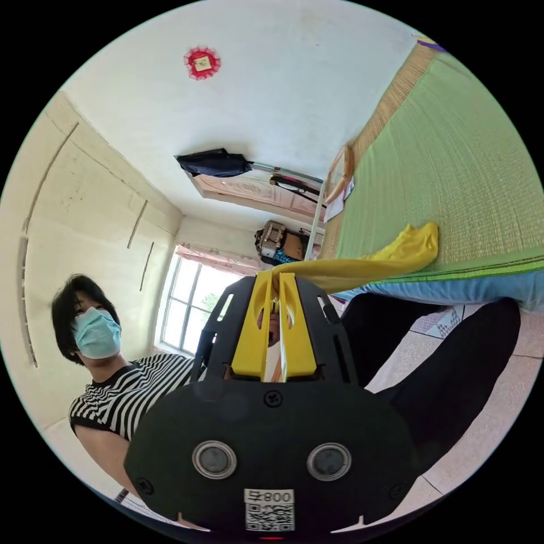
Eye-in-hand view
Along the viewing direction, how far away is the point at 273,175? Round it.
1.6 metres.
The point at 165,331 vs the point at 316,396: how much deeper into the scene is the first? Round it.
Estimated 3.5 metres.
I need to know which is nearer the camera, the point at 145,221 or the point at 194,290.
I'd say the point at 145,221.
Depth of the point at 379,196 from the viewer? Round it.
0.5 metres.
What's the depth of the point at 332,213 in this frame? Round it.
Its depth is about 1.2 metres.
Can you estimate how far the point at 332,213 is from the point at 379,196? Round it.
Close to 0.6 metres.
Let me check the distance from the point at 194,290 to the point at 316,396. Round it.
Around 4.1 metres, point to point.
